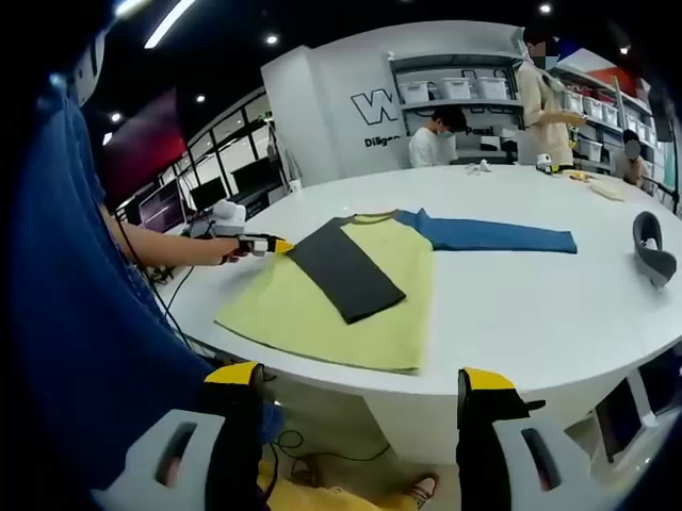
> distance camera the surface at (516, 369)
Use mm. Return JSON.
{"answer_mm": 167}
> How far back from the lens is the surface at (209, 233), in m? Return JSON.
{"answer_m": 0.420}
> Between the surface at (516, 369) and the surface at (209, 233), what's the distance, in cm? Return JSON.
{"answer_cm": 57.3}
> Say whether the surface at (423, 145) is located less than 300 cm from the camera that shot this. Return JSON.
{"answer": true}
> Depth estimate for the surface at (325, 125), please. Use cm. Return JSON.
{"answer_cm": 240.8}
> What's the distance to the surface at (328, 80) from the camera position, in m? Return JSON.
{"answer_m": 2.159}
